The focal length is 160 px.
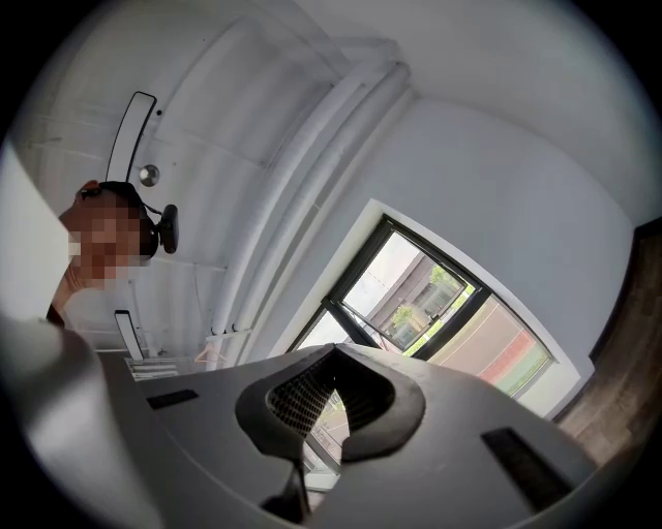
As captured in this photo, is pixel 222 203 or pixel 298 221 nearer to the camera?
pixel 298 221

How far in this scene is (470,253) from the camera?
60.6 centimetres

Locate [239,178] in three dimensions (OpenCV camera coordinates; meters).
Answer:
(-1.114, -1.048, 1.539)

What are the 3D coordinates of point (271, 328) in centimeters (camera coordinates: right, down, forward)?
(-60.8, 60.2, 141.2)

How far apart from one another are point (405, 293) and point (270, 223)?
1185 mm

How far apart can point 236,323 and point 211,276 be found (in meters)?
1.203

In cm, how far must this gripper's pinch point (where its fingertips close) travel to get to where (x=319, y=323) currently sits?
157.1

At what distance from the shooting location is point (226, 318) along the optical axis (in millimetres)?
1071

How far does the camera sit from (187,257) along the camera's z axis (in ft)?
5.165

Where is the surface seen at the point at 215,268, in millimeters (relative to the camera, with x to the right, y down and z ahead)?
(-1671, 21, 1907)

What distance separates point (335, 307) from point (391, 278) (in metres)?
0.542

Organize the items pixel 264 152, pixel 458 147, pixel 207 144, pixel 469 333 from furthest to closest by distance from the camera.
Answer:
pixel 264 152
pixel 207 144
pixel 469 333
pixel 458 147

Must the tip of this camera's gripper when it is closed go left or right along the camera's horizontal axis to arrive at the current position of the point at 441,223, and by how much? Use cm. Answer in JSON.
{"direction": "right", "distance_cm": 56.1}

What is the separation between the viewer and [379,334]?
4.345 feet

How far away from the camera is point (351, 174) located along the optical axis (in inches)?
40.01

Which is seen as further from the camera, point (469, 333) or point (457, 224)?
point (469, 333)

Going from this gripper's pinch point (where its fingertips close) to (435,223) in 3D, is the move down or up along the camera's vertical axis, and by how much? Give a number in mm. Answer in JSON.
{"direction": "up", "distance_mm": 278}

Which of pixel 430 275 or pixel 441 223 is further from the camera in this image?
pixel 430 275

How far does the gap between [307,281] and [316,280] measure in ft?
0.284

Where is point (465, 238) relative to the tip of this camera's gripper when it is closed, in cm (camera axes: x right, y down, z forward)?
(65.1, -19.2, 51.6)

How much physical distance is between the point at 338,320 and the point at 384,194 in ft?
3.393

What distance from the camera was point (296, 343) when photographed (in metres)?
1.607

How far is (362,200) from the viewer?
0.990 metres

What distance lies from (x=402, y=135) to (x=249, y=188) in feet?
5.696

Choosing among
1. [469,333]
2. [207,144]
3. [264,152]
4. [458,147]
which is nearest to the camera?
[458,147]

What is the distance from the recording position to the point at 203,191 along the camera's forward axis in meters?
1.353

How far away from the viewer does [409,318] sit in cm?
124.0
